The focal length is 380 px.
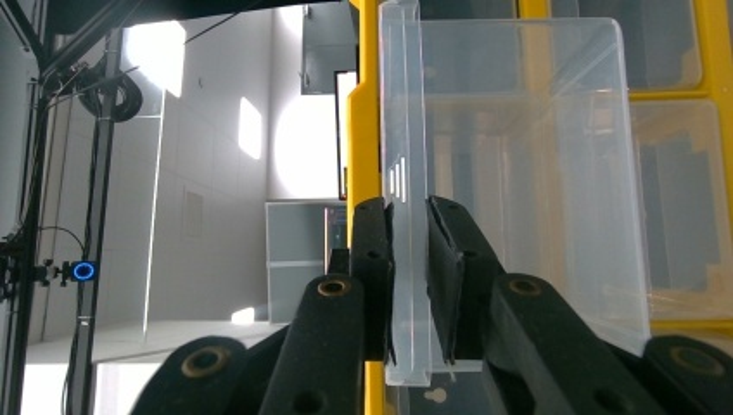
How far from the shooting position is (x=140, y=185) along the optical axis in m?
2.199

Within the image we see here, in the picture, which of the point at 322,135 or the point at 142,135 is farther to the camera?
the point at 322,135

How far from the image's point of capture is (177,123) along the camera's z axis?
277.2cm

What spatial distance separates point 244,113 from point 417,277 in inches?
153.06

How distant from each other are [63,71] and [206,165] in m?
1.738

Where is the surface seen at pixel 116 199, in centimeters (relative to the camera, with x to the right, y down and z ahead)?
(-138.3, -4.4, 205.6)

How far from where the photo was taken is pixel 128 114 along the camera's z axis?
60.90 inches

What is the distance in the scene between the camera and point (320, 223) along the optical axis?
82.66 inches

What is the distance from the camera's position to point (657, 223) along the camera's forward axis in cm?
19.2

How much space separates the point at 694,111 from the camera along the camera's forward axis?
195mm

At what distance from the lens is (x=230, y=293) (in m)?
3.138

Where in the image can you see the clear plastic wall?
[407, 211]

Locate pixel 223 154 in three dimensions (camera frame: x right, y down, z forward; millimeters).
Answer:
(-1255, -463, 3278)

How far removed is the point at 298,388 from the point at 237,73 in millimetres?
3996

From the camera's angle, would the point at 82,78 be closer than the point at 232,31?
Yes

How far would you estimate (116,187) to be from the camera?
206.0 centimetres

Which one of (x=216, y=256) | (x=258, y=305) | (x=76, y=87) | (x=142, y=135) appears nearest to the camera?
(x=76, y=87)

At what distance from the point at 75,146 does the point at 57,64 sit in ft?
2.633
